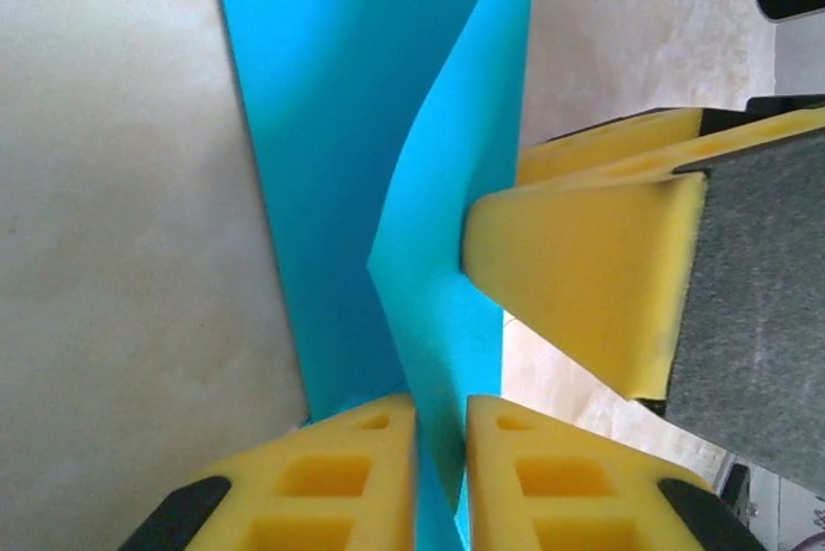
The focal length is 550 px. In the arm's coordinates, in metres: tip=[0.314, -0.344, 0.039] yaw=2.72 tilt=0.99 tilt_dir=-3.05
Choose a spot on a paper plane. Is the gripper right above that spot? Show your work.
Paper plane: at (350, 76)
Spot straight below the gripper: (443, 421)
Gap right in the image: about -0.006 m
Gap up in the image: about 0.058 m
Image right, in the arm's axes = (cos(yaw), sin(yaw)) = (cos(2.72), sin(2.72)) = (-0.912, 0.409)
Image up, in the arm's axes = (-sin(yaw), cos(yaw)) = (-0.409, -0.912)
Move = gap right * image right + gap up * image up = -0.006 * (-0.912, 0.409) + 0.058 * (-0.409, -0.912) = (-0.018, -0.055) m
Target = tip + move = (0.314, -0.344) + (-0.018, -0.055) = (0.296, -0.399) m
Distance to move = sqrt((-0.018)^2 + (-0.055)^2) = 0.058 m
Lined up (within 0.02 m)? 0.058 >= 0.02, so no
